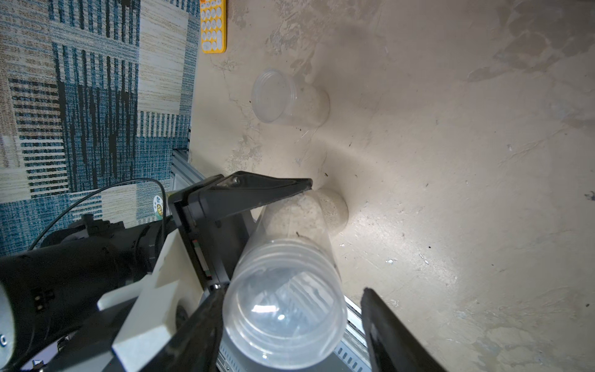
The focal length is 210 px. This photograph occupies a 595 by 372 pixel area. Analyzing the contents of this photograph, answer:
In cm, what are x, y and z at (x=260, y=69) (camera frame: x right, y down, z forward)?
(-7.0, -22.0, 43.0)

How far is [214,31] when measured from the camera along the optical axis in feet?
1.550

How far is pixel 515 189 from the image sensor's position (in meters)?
0.243

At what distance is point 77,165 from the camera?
51.6 centimetres

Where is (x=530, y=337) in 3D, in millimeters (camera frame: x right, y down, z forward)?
(289, 175, 255)

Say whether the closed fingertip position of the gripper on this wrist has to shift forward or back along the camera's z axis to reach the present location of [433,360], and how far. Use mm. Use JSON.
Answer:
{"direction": "back", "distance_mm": 35}

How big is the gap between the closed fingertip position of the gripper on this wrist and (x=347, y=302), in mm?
355

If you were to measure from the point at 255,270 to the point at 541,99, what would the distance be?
0.331 meters

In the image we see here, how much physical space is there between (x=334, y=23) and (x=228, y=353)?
2.846ft

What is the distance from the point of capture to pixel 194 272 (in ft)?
0.513

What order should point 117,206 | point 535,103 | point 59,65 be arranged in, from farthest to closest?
point 117,206 → point 59,65 → point 535,103

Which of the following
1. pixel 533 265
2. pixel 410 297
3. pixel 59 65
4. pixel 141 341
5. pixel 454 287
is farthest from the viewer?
pixel 59 65

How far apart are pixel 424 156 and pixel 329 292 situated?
273 mm

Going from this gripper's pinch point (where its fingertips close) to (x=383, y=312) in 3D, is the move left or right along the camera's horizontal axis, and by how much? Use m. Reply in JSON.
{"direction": "right", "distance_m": 0.033}

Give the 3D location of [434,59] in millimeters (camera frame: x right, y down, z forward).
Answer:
(180, -148, 267)

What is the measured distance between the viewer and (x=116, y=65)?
0.489 metres

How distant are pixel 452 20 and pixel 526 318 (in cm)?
34.9

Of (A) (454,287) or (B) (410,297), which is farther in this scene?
(B) (410,297)

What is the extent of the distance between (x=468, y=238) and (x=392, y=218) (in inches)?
3.71

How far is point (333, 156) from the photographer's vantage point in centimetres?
36.6

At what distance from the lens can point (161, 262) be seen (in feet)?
0.397

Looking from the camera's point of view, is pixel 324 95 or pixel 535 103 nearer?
pixel 535 103

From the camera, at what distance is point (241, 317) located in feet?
0.287

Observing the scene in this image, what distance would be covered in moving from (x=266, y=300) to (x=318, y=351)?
29 mm

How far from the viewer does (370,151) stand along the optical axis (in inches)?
12.97

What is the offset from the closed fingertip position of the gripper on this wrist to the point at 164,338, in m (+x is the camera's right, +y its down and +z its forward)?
(-0.052, 0.006, -0.013)

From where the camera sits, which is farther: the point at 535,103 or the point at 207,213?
the point at 535,103
